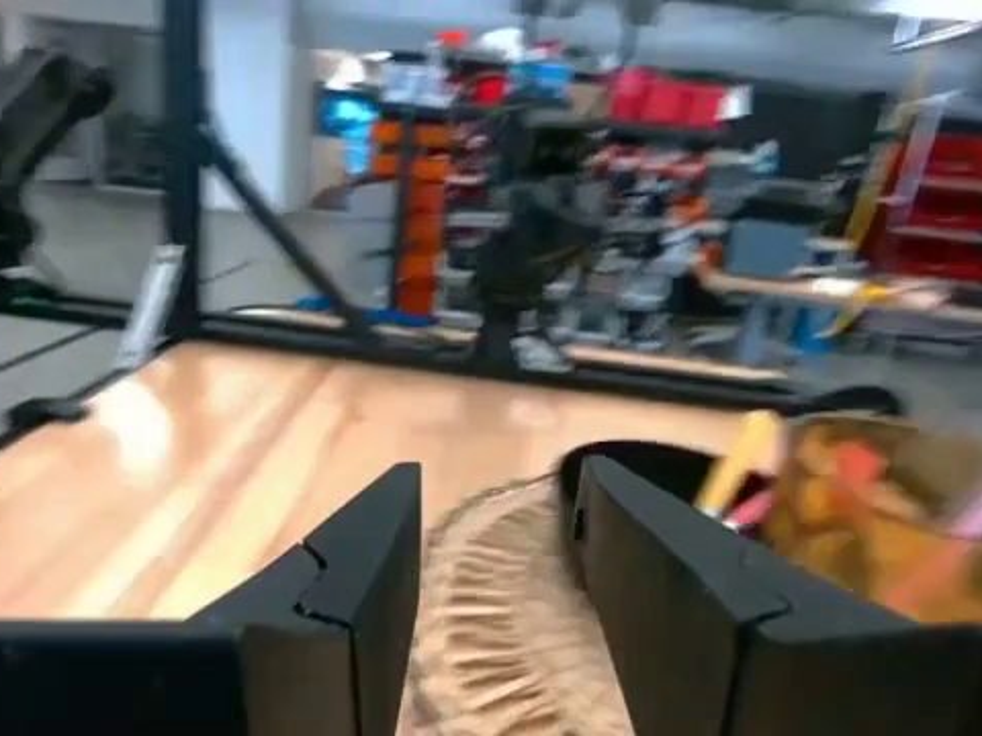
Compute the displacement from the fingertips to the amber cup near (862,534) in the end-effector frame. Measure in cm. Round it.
12 right / 6 down / 7 forward

